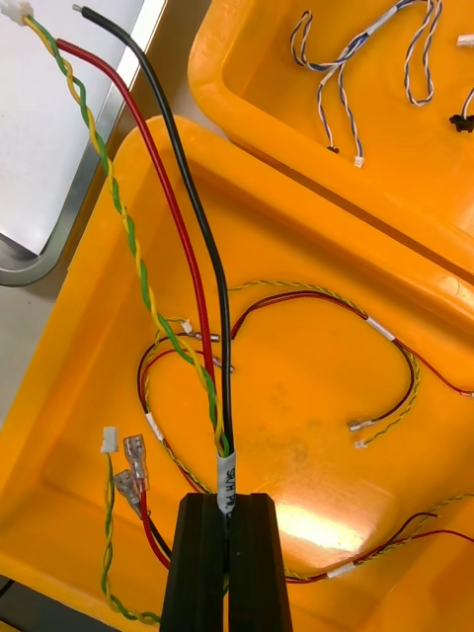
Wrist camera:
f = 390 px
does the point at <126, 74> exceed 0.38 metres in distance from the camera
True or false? false
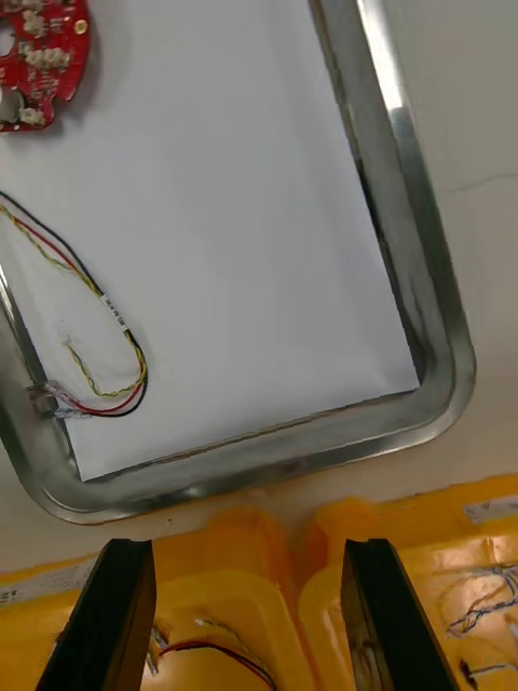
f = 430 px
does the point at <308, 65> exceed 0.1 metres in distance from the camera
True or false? true
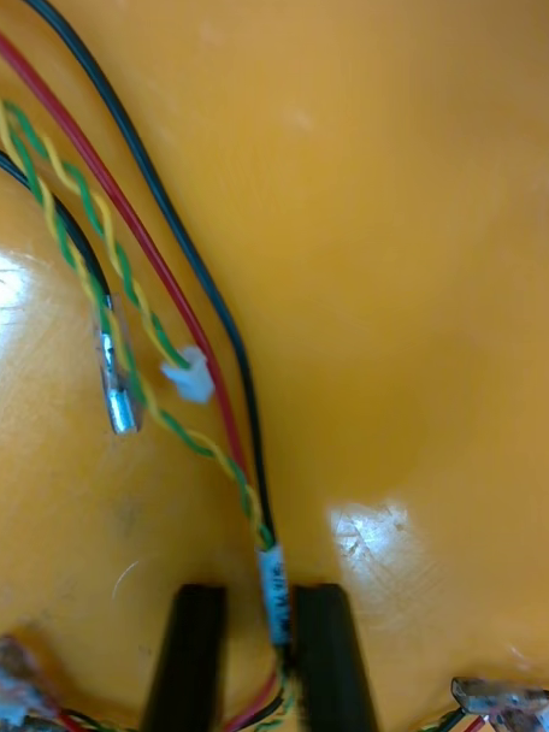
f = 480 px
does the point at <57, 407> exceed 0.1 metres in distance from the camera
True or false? false
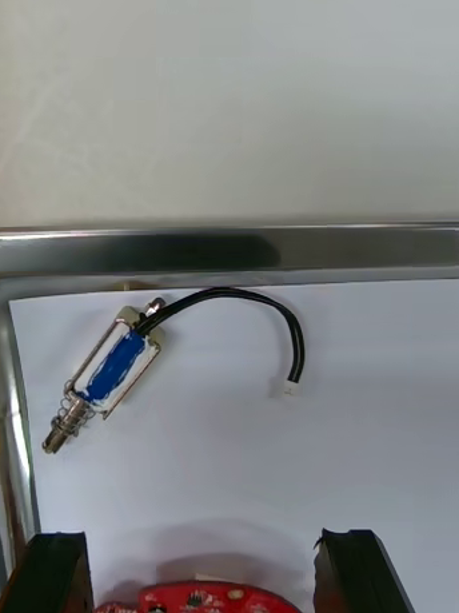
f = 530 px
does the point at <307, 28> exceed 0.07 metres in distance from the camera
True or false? true
